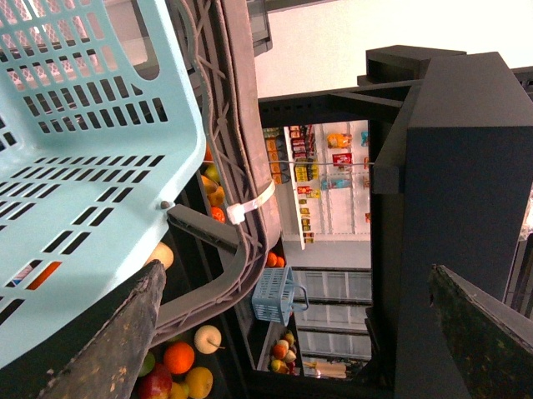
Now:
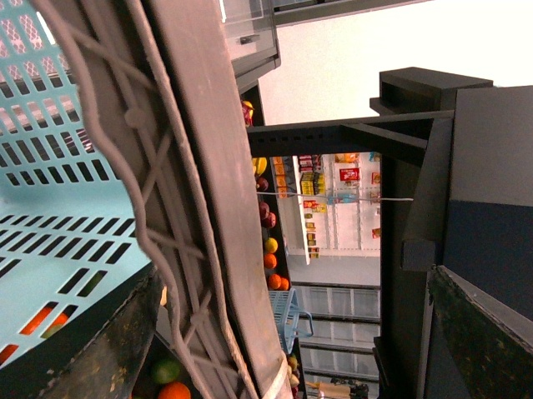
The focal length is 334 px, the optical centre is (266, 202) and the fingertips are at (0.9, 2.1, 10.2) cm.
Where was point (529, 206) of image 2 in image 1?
[469, 126]
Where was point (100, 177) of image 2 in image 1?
[120, 122]
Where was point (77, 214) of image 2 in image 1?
[100, 154]
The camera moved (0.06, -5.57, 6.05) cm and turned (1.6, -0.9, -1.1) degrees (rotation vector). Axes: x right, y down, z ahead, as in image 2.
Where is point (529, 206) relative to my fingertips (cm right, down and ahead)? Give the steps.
In image 1: (469, 126)
Lens distortion: small
With the camera's turn undone = (469, 126) rotated by (-1.6, 0.9, 1.1) degrees = (476, 139)
Disparity in y = 139 - 206 = -67 px
Pixels from centre = 139 - 202 = -63 px
Depth = (focal length * move down - pixels from centre * move ahead) / disparity = (334 * (-5.57) - (-63) * 6.05) / (-67) = (-1860.38 - (-381.15)) / (-67) = -1479.23 / (-67) = 22.1 cm
Right of the camera ≈ 17.7 cm
Down from the camera ≈ 0.2 cm
From the fingertips = (right, down, depth) - fingertips = (17.7, 0.2, 22.1) - (0.9, 2.1, 10.2) = (16.8, -1.9, 11.9) cm
Is that point where the fingertips would close? no
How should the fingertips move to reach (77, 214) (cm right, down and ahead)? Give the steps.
In image 1: (100, 154)
Lens distortion: small
With the camera's turn undone = (100, 154) rotated by (-1.6, 0.9, 1.1) degrees = (108, 161)
Disparity in y = 161 - 214 = -53 px
Pixels from centre = 161 - 202 = -41 px
Depth = (focal length * move down - pixels from centre * move ahead) / disparity = (334 * (-5.57) - (-41) * 6.05) / (-53) = (-1860.38 - (-248.05)) / (-53) = -1612.33 / (-53) = 30.4 cm
Right of the camera ≈ -17.4 cm
Down from the camera ≈ 1.1 cm
From the fingertips = (right, down, depth) - fingertips = (-17.4, 1.1, 30.4) - (0.9, 2.1, 10.2) = (-18.3, -1.0, 20.2) cm
Is that point where the fingertips would close? no
